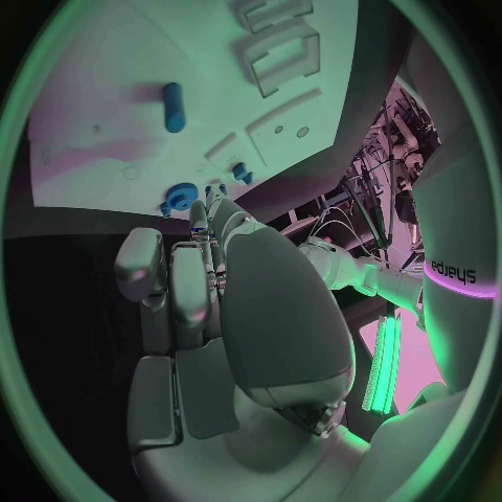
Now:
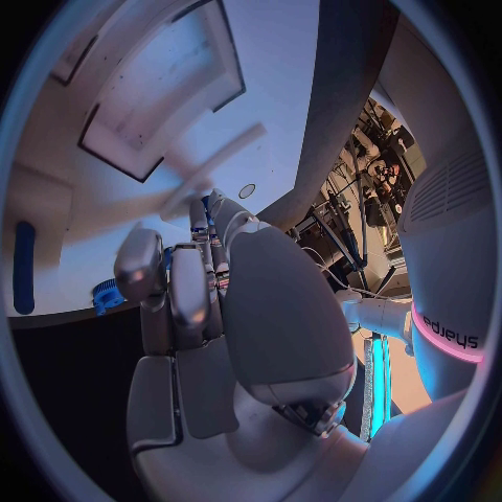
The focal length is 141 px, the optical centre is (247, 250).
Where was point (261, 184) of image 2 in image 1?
[312, 131]
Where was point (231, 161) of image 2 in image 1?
[300, 106]
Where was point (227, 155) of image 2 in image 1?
[298, 101]
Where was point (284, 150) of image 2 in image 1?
[330, 108]
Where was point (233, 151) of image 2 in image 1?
[302, 99]
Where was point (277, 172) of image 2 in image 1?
[324, 124]
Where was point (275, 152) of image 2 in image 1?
[325, 108]
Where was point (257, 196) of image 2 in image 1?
[307, 140]
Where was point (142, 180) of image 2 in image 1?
[263, 95]
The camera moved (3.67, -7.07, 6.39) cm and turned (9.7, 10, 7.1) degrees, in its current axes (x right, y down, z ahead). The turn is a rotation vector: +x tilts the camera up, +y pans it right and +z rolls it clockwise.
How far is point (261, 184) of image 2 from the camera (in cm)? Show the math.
Match in image 1: (312, 131)
Lens distortion: too large to triangulate
Estimated depth: about 16.8 cm
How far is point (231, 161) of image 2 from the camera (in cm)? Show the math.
Match in image 1: (300, 106)
Lens distortion: too large to triangulate
Estimated depth: about 10.6 cm
